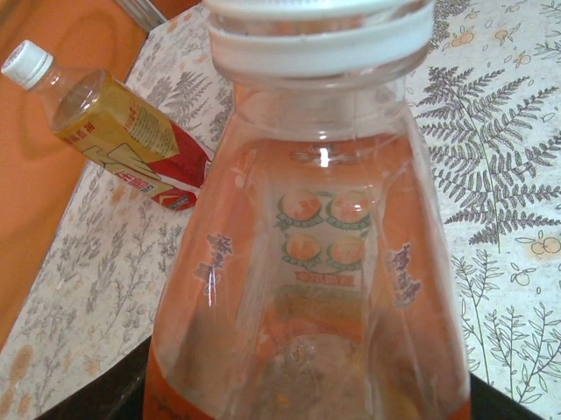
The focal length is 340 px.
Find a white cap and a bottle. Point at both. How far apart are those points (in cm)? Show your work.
White cap: pixel (26, 66), depth ≈ 22.9 cm
Bottle: pixel (110, 124), depth ≈ 25.9 cm
Difference in the image plane ≈ 5.3 cm
Depth difference = 25.9 - 22.9 = 3.0 cm
Total distance = √(difference in the image plane² + depth difference²) = √(5.3² + 3.0²) = 6.1 cm
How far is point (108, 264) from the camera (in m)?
0.39
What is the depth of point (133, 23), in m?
0.70
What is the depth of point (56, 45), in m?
0.57
